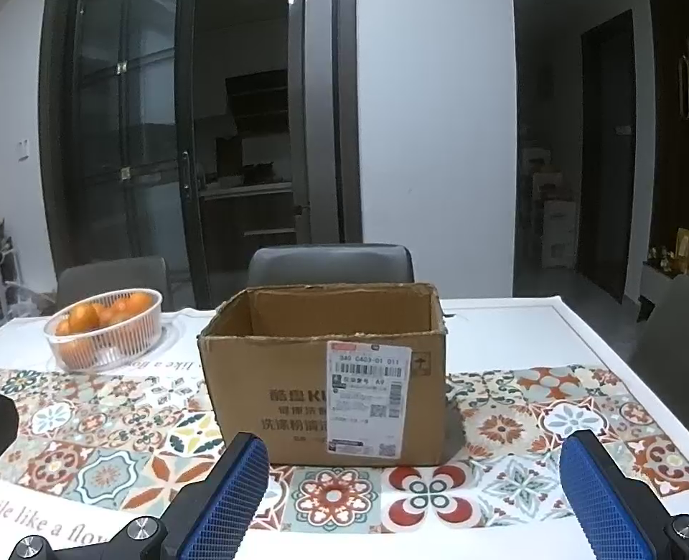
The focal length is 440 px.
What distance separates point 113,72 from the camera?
172.0cm

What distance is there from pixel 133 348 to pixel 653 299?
2.603 metres

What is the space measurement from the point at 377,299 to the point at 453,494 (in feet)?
0.778

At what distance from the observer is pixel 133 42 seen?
167.0 centimetres

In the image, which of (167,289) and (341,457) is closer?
(341,457)

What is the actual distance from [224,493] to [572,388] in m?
0.552

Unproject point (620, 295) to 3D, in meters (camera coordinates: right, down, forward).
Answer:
(1.926, 0.081, 2.678)

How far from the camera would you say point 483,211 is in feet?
5.261

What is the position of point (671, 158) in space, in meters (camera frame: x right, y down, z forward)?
(1.913, -0.788, 2.053)

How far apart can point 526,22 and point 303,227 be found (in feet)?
9.544

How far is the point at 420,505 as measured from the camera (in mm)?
365

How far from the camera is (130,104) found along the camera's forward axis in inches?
69.24

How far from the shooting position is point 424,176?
159.7 centimetres

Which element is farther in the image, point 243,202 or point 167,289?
point 243,202

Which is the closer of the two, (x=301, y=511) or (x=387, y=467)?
(x=301, y=511)

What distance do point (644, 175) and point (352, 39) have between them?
200.3 centimetres

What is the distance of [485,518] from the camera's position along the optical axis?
33.7 cm

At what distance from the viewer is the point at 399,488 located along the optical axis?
389 millimetres

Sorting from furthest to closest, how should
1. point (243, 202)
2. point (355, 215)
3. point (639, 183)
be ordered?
point (243, 202) > point (639, 183) > point (355, 215)

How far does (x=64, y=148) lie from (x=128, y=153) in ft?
1.362

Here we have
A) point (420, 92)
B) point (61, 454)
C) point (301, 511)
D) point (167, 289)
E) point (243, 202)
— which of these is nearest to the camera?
point (301, 511)

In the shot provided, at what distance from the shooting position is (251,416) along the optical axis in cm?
42.0

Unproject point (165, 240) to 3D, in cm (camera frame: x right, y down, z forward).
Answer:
(-83.3, -18.9, 193.2)
